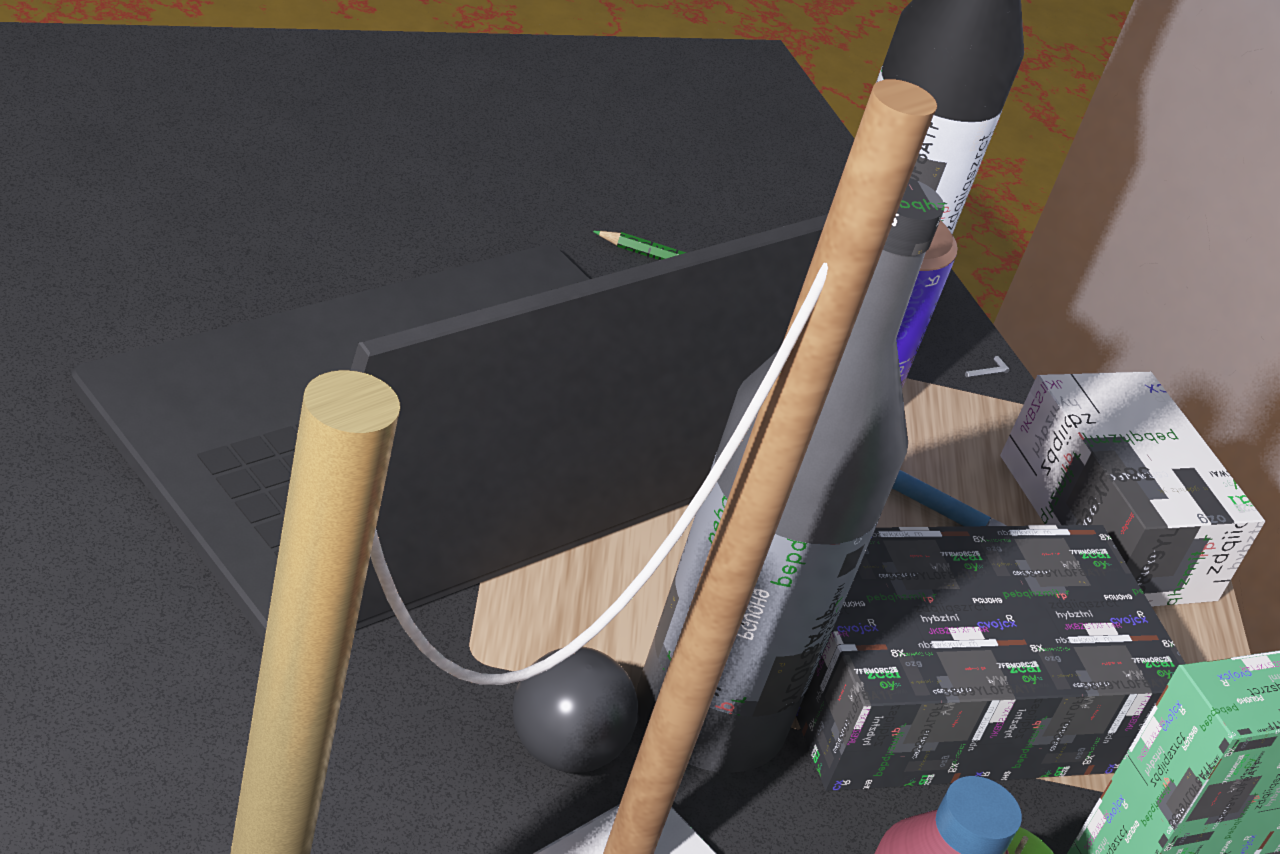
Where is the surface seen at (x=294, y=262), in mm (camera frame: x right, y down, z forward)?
(-201, -96, 1135)

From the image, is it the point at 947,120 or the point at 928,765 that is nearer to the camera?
the point at 928,765

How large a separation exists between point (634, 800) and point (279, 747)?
26.1 centimetres

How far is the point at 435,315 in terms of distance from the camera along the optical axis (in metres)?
1.107

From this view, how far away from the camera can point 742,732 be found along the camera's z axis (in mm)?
895

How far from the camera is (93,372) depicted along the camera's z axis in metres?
1.004

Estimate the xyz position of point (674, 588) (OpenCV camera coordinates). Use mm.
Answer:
(16, 73, 884)

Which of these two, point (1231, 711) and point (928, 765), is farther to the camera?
point (928, 765)

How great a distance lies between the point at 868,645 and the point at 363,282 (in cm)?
39.7

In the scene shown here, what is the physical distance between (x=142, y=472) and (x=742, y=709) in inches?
12.64

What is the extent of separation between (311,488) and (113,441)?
1.653ft

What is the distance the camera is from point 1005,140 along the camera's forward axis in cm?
319.4

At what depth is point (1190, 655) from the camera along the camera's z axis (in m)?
1.053

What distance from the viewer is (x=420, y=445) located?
0.835 metres

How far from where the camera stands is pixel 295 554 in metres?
0.526

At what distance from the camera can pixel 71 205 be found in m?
1.127

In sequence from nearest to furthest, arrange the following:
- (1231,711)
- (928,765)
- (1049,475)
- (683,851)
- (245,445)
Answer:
(1231,711), (683,851), (928,765), (245,445), (1049,475)
